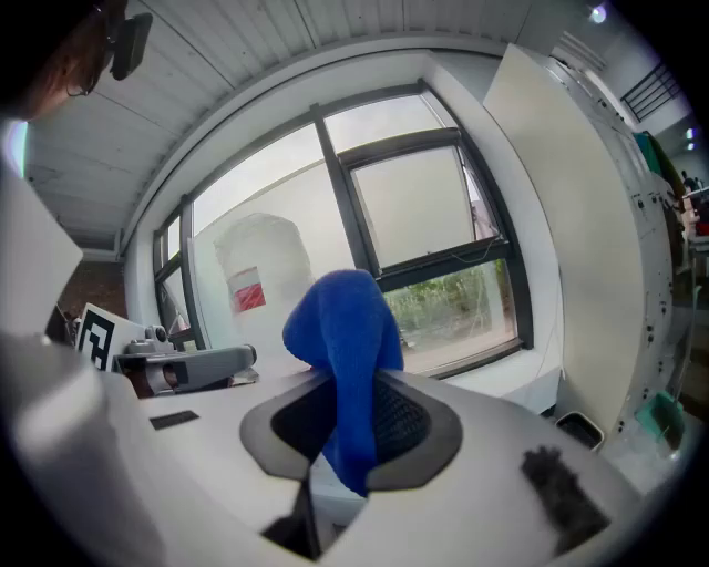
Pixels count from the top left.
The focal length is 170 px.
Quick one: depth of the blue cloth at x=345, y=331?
Around 9.1 cm.
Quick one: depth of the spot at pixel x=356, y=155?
Around 95.9 cm.
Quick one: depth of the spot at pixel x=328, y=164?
Around 94.6 cm.
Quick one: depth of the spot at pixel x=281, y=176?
Around 110.6 cm.
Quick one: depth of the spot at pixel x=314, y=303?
Around 10.5 cm.
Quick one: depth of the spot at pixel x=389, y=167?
Around 104.3 cm.
